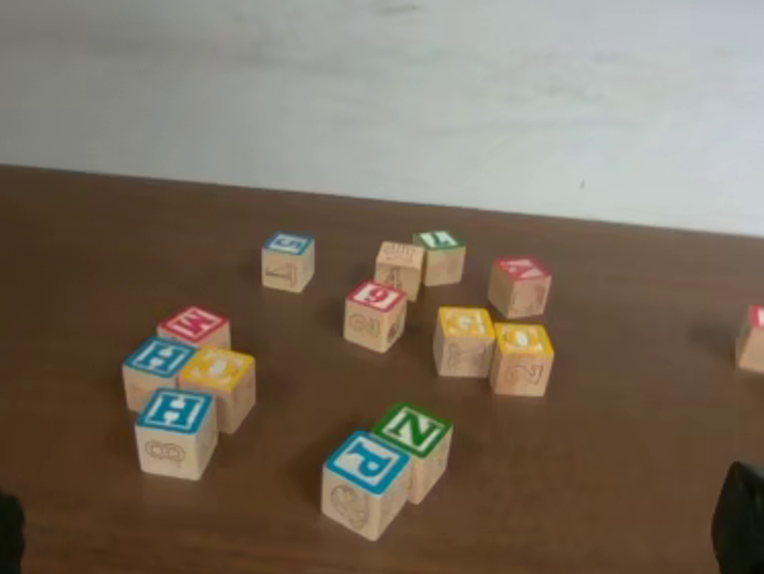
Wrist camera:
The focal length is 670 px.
How far should the jaws open to grab the blue-faced cube @ 368,466? No need to be exact. Tell me briefly.

Looks like 4 centimeters.

Depth to the blue-faced cube @ 368,466, please. No need to be exact. Tell me briefly.

29 centimeters from the camera.

